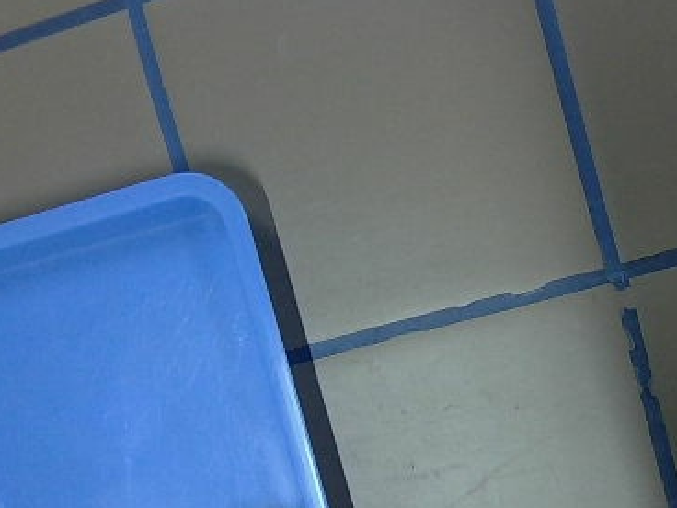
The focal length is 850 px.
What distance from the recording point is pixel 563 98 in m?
0.488

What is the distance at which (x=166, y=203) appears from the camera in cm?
51.8

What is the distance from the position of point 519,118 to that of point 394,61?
8.1 cm

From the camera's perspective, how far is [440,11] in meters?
0.502

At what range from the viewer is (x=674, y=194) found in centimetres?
47.6

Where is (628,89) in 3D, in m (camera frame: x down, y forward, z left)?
(-0.095, 0.480, -0.166)

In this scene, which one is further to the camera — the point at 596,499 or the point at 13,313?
the point at 13,313

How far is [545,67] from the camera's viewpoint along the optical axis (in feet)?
1.608

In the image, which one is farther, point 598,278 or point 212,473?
point 212,473

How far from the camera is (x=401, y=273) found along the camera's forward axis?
0.514m

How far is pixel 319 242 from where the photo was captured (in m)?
0.524

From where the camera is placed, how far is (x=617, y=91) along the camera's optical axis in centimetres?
48.1

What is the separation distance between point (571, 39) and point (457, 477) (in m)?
0.269

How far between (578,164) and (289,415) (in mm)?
224

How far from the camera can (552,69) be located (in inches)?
19.25

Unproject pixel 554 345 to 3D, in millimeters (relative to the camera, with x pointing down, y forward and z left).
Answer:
(54, 495, -129)

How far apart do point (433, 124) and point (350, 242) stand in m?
0.086

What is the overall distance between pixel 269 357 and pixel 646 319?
0.223 m

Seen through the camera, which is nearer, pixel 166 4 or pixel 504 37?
pixel 504 37

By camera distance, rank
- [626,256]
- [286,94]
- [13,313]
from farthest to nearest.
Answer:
[13,313], [286,94], [626,256]

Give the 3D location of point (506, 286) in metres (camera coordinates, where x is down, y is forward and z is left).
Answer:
(0.019, 0.500, -0.100)

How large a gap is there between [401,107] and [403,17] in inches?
2.03

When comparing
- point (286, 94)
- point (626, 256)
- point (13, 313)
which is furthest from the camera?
point (13, 313)
